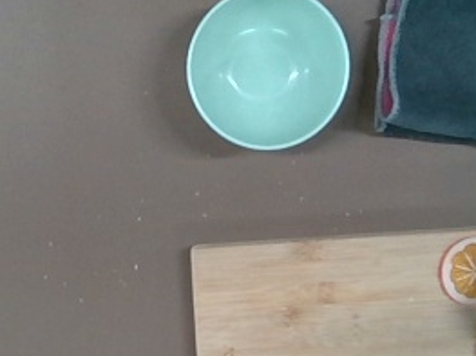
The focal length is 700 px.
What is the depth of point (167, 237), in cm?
58.9
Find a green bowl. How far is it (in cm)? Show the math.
Location: (268, 64)
Edge pixels: (187, 67), (348, 67)
Size in pixels = 348 - 187 = 161 px
Physical size ~ 11.9 cm
Distance = focal length * physical size / size in pixels = 700 * 11.9 / 161 = 51.7 cm
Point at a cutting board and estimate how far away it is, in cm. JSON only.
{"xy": [328, 335], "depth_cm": 58.6}
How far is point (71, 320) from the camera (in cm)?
60.1
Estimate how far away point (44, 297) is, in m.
0.60
